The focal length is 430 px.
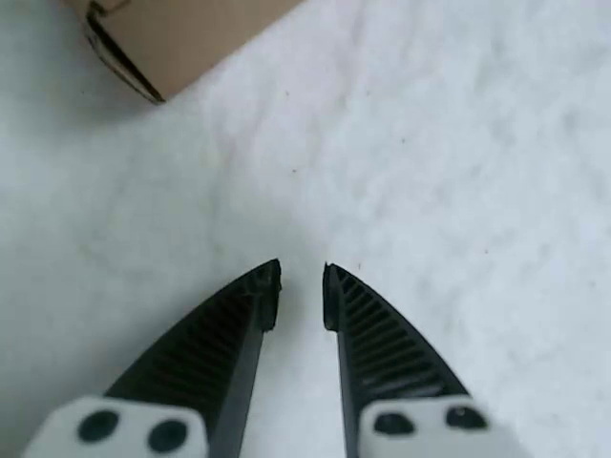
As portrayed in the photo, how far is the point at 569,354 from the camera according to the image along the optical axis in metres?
0.147

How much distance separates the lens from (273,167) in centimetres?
14.9

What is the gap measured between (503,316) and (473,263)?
0.070ft

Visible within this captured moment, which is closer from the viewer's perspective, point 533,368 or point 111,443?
point 111,443

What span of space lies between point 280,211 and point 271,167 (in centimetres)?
1.6

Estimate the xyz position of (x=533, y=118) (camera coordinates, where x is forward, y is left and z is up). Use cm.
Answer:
(15.6, -7.9, 4.0)

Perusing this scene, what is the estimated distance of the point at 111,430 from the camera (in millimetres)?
73

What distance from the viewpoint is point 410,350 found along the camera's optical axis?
0.099m

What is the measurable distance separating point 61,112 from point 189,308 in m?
0.079

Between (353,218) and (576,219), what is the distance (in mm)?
78

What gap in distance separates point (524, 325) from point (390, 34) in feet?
0.367

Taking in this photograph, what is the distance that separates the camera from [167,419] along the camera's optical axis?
0.074m

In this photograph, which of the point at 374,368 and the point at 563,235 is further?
the point at 563,235

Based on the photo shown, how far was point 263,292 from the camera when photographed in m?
0.119

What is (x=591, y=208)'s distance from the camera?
152mm

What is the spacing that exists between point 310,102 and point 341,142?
0.058ft

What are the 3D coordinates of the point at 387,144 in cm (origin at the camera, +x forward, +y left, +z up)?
(15.2, -2.6, 3.0)

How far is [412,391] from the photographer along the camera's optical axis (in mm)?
87

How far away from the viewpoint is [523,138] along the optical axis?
155mm

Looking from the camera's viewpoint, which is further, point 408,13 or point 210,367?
point 408,13

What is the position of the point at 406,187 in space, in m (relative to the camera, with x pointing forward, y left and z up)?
(0.151, -0.032, 0.015)
